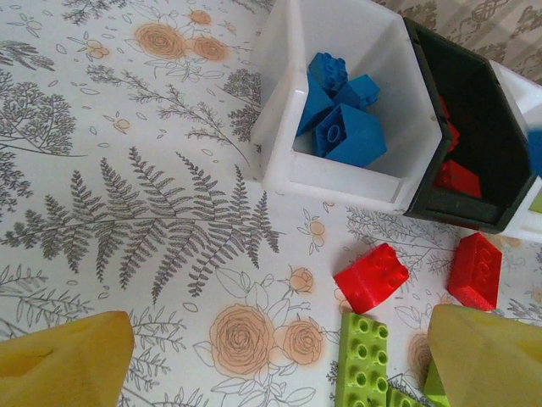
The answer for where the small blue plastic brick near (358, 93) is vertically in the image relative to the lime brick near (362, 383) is up.
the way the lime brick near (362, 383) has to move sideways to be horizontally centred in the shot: left.
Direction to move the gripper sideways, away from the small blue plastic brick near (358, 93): left.
